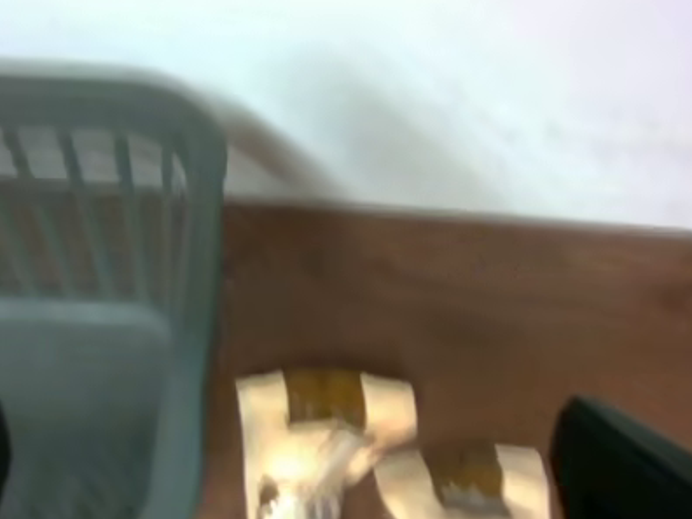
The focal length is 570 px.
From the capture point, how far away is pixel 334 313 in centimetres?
58.9

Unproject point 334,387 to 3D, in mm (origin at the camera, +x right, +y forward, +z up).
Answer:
(-11, 490, -108)

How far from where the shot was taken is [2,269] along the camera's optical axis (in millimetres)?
470

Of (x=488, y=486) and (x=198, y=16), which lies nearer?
(x=198, y=16)

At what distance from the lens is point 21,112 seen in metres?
0.33

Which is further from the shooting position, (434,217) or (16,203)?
(434,217)

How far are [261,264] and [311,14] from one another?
26.2 cm

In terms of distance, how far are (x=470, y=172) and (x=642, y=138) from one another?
0.539 feet

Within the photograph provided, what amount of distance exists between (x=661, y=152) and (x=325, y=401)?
423mm

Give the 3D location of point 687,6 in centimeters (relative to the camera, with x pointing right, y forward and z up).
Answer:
(26.6, 46.5, 19.9)

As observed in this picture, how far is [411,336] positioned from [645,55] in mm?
326

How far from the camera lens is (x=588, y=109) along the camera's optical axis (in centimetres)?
55.1

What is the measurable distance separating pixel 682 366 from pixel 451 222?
273mm

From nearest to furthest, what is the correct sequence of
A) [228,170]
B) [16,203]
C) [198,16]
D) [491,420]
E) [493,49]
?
[16,203], [198,16], [493,49], [491,420], [228,170]

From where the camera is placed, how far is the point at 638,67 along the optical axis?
0.51m

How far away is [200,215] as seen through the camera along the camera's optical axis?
0.29 meters

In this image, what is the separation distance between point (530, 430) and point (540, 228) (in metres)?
0.25

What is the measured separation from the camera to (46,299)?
505mm

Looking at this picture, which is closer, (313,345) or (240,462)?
(240,462)

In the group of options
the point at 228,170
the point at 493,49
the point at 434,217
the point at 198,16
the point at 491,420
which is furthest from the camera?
the point at 434,217

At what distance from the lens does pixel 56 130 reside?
33.8 centimetres

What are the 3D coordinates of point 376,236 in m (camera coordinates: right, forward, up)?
(0.032, 0.648, 0.026)

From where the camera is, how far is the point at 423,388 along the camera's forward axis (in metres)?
0.56
